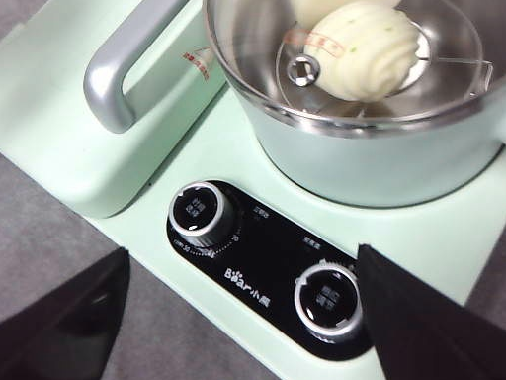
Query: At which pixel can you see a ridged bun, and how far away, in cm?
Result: (363,47), 21.6 cm
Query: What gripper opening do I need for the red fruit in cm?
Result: not in this picture
